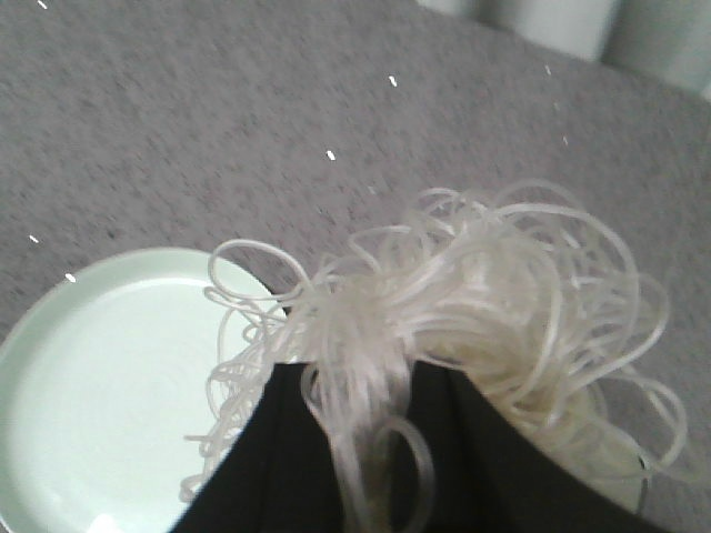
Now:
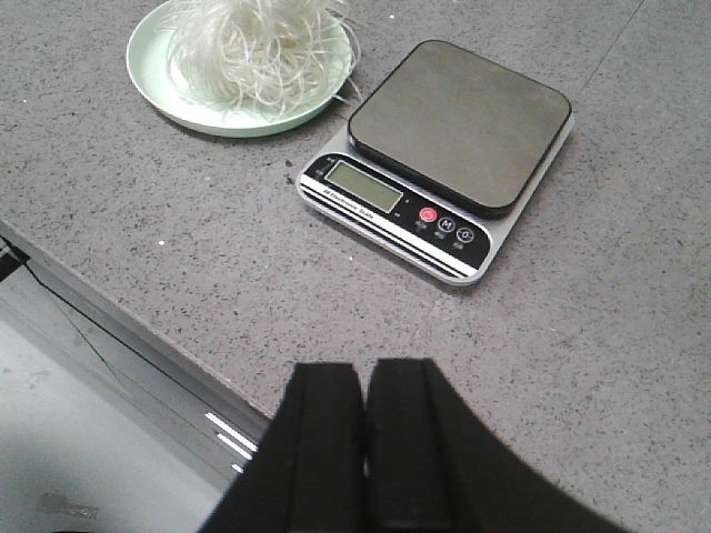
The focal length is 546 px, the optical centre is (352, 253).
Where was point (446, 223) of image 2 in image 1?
out of view
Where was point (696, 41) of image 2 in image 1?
out of view
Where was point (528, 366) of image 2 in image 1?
out of view
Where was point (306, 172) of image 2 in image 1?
out of view
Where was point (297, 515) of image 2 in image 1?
on the gripper
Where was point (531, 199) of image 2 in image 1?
out of view
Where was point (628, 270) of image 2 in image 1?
out of view
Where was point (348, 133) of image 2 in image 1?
out of view
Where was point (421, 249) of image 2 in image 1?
out of view
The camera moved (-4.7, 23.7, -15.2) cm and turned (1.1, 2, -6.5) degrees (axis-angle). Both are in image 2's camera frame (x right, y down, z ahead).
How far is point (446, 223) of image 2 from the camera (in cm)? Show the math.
Match in image 1: out of view, so can't triangulate
Estimated depth ≈ 37.5 cm
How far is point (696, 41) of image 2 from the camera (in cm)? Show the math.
Match in image 1: out of view, so can't triangulate
Estimated depth ≈ 55.2 cm
